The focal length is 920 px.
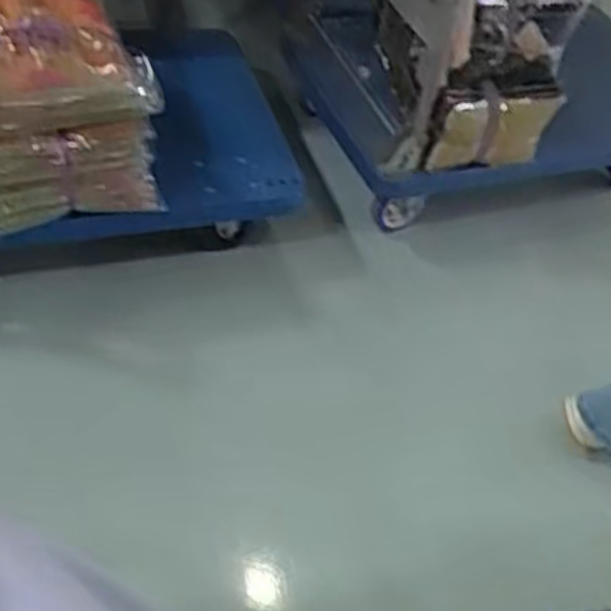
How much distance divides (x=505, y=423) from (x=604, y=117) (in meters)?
0.63

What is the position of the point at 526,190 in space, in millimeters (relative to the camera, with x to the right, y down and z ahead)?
(516, -268, 2177)

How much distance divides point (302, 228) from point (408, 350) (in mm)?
338

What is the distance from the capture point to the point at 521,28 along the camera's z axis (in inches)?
65.32

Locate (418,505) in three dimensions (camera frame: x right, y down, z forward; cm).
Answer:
(20.0, 35.6, 162.3)

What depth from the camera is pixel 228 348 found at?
1.74 meters

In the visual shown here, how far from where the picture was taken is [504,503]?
1597 mm

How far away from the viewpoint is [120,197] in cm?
156.0

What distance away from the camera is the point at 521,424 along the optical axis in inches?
65.19

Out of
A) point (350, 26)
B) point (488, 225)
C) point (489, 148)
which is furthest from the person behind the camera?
point (350, 26)

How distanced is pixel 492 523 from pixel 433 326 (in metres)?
0.40

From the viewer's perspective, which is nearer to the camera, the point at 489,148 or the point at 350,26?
the point at 489,148

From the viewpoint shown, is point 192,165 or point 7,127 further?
point 192,165

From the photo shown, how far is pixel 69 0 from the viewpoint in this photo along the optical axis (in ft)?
4.93

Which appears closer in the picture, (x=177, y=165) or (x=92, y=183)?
(x=92, y=183)

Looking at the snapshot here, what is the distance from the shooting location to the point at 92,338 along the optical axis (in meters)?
1.69

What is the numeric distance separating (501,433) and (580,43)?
72.5 centimetres

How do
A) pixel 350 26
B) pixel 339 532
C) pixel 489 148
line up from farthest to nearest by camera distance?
pixel 350 26
pixel 489 148
pixel 339 532

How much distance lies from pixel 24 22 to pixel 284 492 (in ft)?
2.96

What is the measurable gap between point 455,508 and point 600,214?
0.90m

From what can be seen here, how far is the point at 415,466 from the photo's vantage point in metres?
1.66

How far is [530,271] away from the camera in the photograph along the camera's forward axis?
74.92 inches

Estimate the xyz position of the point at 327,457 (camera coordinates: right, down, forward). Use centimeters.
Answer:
(4.0, 28.0, 167.8)
